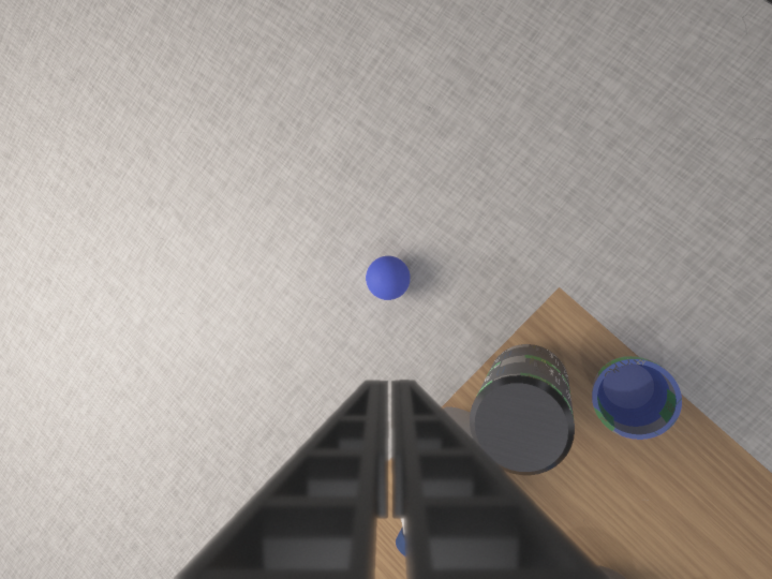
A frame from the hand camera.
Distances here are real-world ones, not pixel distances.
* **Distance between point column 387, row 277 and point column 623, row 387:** 213 mm
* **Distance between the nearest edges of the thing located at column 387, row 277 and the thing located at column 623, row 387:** 168 mm
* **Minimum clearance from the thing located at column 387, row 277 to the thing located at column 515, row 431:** 98 mm
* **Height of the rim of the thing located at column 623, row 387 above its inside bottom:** 39 mm
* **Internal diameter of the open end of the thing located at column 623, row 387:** 53 mm
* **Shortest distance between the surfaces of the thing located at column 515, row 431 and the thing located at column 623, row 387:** 15 mm
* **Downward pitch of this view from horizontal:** 71 deg
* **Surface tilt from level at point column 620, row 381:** 0 deg
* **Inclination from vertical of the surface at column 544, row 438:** 90 deg
